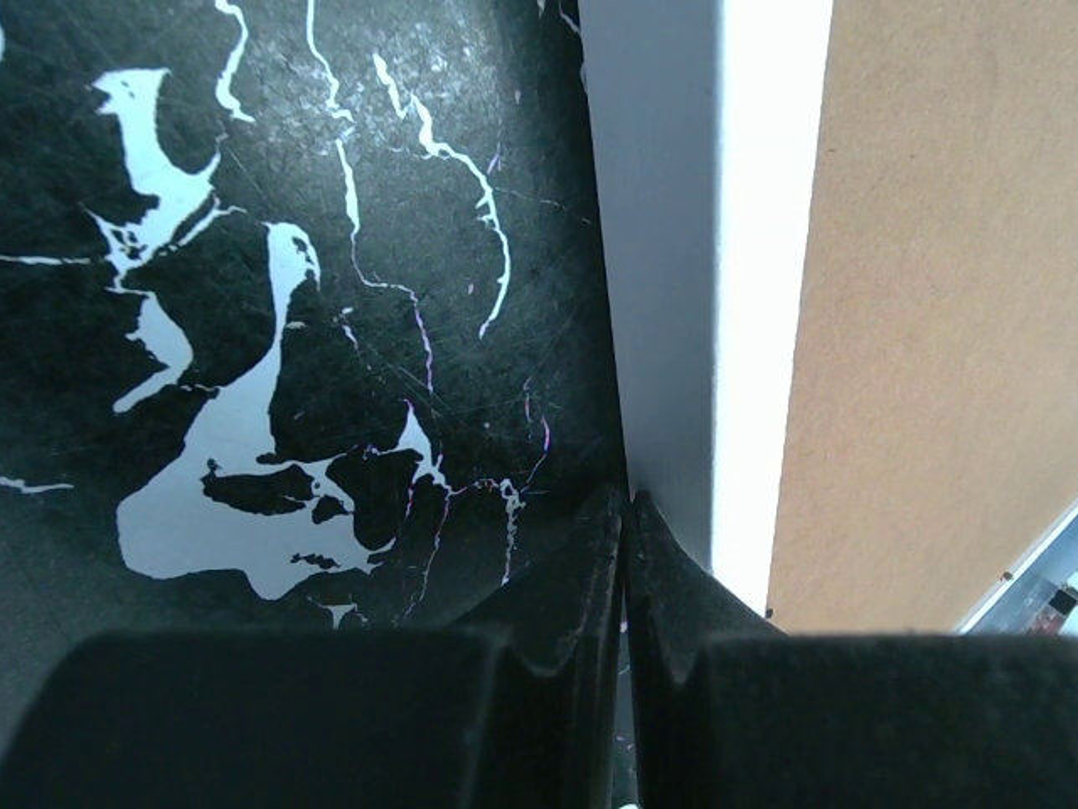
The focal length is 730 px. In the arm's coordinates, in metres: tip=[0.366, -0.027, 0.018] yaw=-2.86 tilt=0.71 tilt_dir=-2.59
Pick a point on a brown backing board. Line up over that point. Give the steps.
Brown backing board: at (1053, 130)
Going straight down, the gripper lands at: (613, 492)
Gap right in the picture ≈ 0.110 m
Gap up in the picture ≈ 0.054 m
Picture right, in the arm's axes = (cos(yaw), sin(yaw)) = (cos(-2.86), sin(-2.86)) = (-0.961, -0.278)
Picture up, in the arm's axes = (-sin(yaw), cos(yaw)) = (0.278, -0.961)
Move = gap right * picture right + gap up * picture up = 0.110 * (-0.961, -0.278) + 0.054 * (0.278, -0.961) = (-0.091, -0.082) m
Target = tip + move = (0.366, -0.027) + (-0.091, -0.082) = (0.275, -0.109) m
Distance to move = sqrt((-0.091)^2 + (-0.082)^2) = 0.122 m
Lined up before moving (within 0.02 m)? 0.122 >= 0.02, so no
